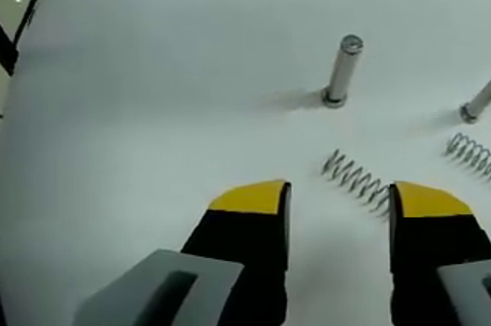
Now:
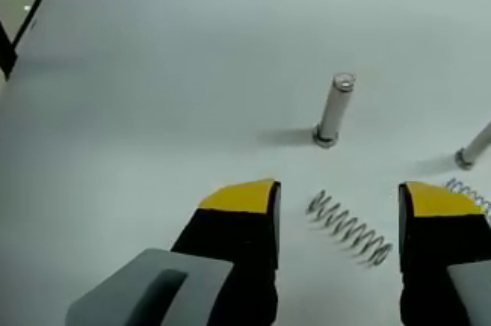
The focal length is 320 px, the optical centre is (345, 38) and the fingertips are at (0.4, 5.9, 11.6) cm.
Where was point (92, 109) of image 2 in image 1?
[99, 94]
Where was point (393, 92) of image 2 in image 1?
[396, 51]
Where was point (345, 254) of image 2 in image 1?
[363, 209]
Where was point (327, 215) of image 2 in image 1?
[342, 173]
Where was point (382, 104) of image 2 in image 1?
[387, 64]
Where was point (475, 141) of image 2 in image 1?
[478, 95]
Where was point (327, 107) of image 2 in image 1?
[335, 70]
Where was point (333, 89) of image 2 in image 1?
[340, 53]
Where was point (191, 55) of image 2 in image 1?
[193, 29]
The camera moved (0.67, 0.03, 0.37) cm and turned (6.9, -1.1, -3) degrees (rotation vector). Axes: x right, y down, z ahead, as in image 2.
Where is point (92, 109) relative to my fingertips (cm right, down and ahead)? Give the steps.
Same point in image 1: (99, 94)
Lens distortion: too large to triangulate
Estimated depth: about 16.7 cm
Right of the camera: about -17.5 cm
Down from the camera: about 4.9 cm
Offset = (right, down, depth) - fingertips = (-17.5, 4.9, 16.7) - (0.4, 5.9, 11.6) = (-17.9, -1.0, 5.1) cm
Between the fingers? no
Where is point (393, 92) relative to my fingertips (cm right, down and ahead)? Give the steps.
Same point in image 1: (396, 51)
Lens distortion: small
With the camera's turn undone = (396, 51) rotated by (-6.9, 1.1, 3) degrees = (401, 93)
Parallax in x = 401 - 393 = 8 px, too small to triangulate
Estimated depth: about 24.4 cm
Right of the camera: about 3.8 cm
Down from the camera: about 4.2 cm
Offset = (right, down, depth) - fingertips = (3.8, 4.2, 24.4) - (0.4, 5.9, 11.6) = (3.4, -1.7, 12.8) cm
Between the fingers? no
